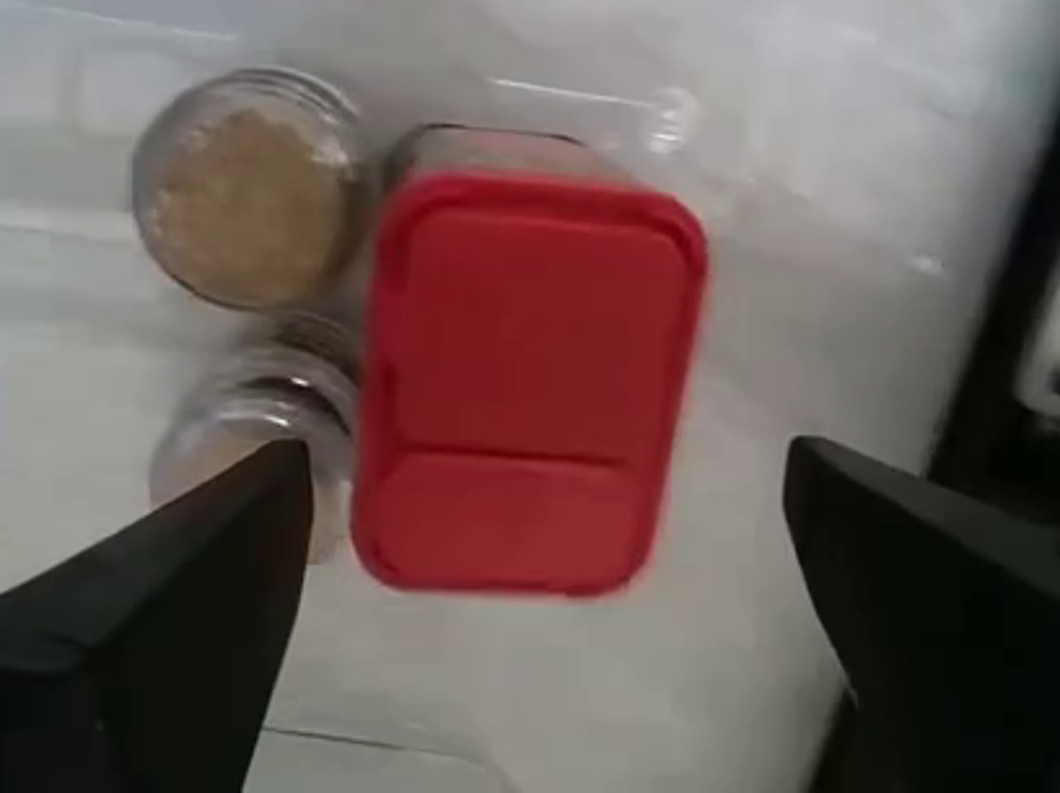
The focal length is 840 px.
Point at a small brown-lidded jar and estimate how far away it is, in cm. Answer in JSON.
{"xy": [252, 187], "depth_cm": 14.2}
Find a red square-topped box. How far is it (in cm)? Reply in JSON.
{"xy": [542, 270], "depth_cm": 11.5}
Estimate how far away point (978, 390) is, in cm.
20.6
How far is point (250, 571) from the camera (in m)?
0.08
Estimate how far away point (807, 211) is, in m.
0.20
